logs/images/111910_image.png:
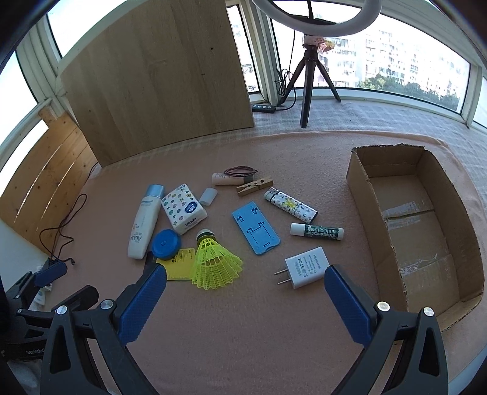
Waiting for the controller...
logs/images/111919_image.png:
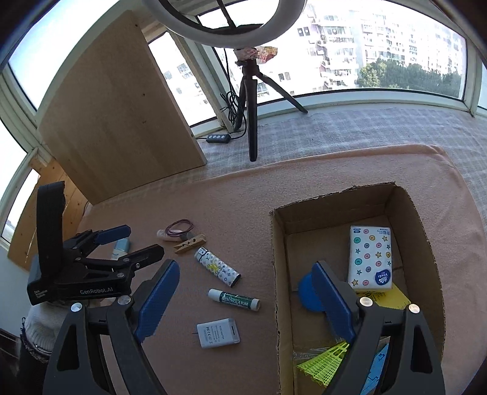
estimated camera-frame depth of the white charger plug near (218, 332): 193 mm
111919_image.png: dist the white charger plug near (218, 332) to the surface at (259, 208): 192 mm
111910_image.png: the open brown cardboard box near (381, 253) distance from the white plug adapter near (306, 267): 91 mm
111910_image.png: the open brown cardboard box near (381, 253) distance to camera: 167 mm
